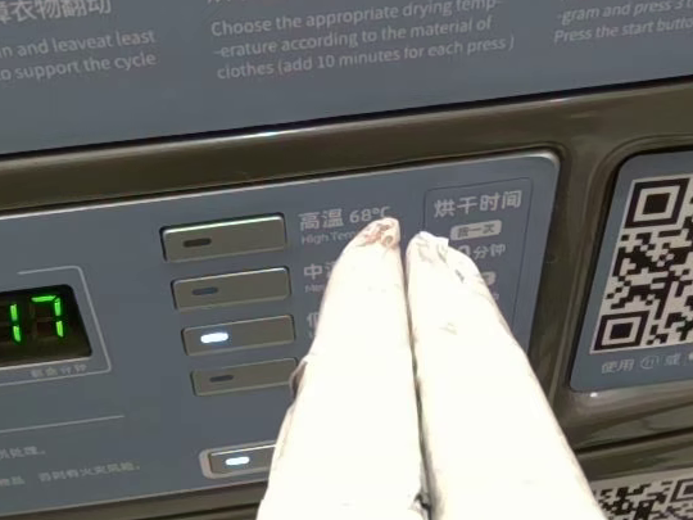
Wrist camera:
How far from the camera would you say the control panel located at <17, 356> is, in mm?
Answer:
245
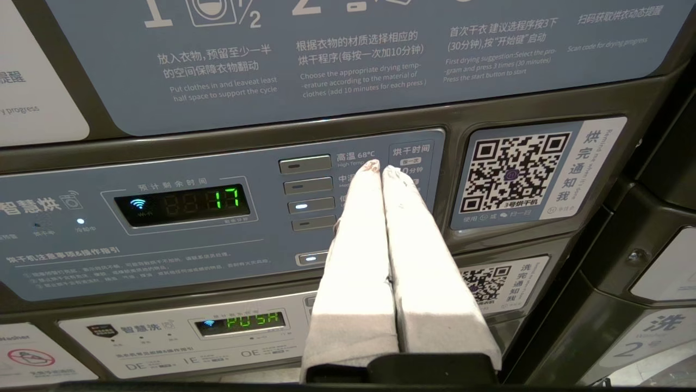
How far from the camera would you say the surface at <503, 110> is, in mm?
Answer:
231
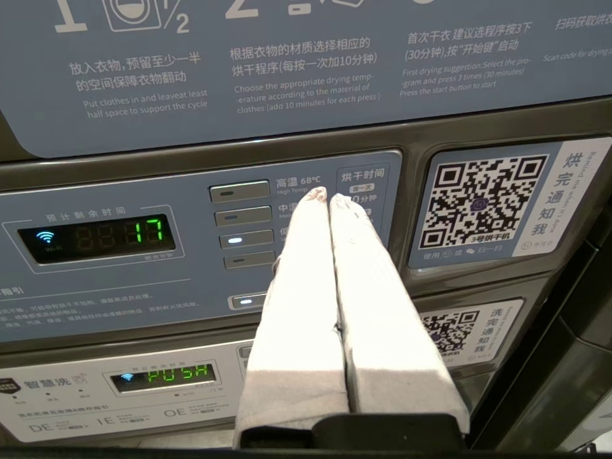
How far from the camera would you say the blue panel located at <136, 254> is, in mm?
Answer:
253
